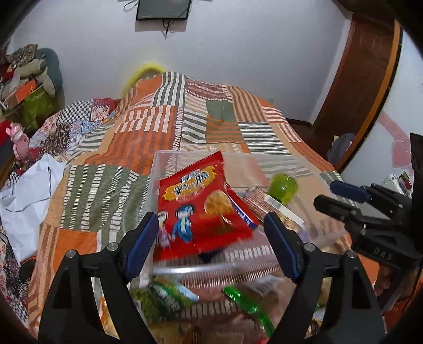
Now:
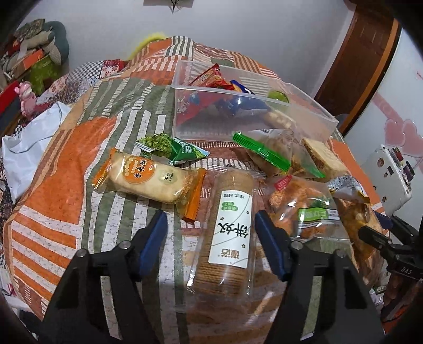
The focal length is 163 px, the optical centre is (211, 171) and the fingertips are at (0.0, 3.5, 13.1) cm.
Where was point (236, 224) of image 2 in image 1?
out of view
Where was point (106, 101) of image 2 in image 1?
[83, 203]
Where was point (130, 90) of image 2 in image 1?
[106, 189]
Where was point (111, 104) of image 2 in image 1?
[88, 214]
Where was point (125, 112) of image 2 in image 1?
[104, 232]
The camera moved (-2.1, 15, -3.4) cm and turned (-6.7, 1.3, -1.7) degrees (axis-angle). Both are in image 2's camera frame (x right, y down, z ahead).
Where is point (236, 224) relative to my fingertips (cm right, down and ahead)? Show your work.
Match in image 1: out of view, so can't triangulate
Estimated depth ~ 10.6 cm
Right of the camera ~ 1.7 cm
Down from the camera ~ 3.6 cm
From the fingertips = (right, down, depth) - fingertips = (1.7, 3.6, 10.6) - (0.0, 3.5, 13.1) = (1.7, 0.1, -2.5) cm
Would closing now pinch that exact spot? yes
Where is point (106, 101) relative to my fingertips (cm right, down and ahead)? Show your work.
Match in image 1: (83, 203)
Lens distortion: too large to triangulate
Estimated depth ~ 22.9 cm
Right of the camera ~ -18.9 cm
Down from the camera ~ -12.6 cm
From the fingertips = (right, down, depth) - fingertips = (-18.9, -12.6, 22.9) - (0.0, 3.5, 13.1) = (-18.9, -16.1, 9.8) cm
Would closing now pinch that exact spot? no
